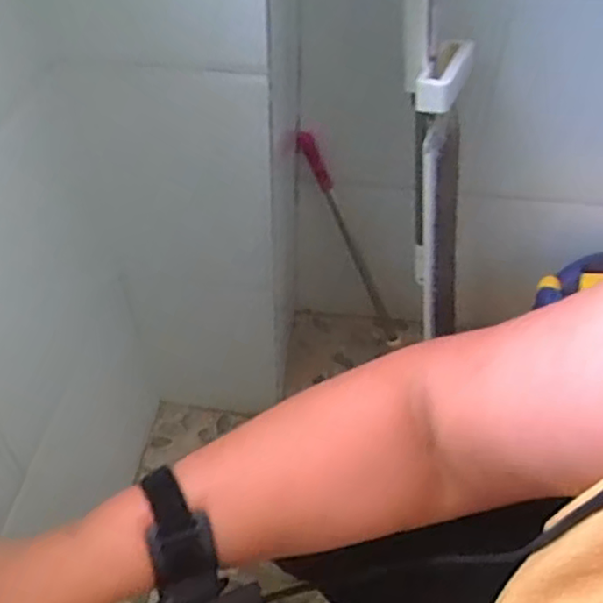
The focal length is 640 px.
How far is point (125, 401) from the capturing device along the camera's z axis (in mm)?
1084

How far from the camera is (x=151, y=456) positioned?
992mm

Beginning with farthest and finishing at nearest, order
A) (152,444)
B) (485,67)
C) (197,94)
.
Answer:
1. (152,444)
2. (485,67)
3. (197,94)

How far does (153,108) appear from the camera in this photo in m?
0.75

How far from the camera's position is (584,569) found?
27.2cm

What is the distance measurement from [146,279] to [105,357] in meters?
0.17

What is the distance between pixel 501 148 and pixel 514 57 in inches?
5.76

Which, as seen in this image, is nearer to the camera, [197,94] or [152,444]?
[197,94]

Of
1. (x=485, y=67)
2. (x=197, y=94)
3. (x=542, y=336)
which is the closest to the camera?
(x=542, y=336)

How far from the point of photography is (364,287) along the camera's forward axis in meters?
1.15

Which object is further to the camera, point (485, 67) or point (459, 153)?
point (459, 153)

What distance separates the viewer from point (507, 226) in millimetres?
1010

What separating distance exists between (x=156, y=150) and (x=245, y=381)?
42.1 centimetres

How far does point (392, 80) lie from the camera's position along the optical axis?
3.297ft

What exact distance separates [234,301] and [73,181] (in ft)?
0.92

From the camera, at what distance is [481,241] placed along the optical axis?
101.8 cm

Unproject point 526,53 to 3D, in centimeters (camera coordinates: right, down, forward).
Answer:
(28.4, -31.4, 81.4)

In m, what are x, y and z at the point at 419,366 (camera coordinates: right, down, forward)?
(0.071, 0.039, 0.389)

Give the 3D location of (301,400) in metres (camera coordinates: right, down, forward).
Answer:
(0.000, 0.063, 0.412)

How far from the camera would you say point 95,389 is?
1.07m

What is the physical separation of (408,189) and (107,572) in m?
0.79

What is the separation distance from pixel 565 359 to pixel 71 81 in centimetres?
66.9
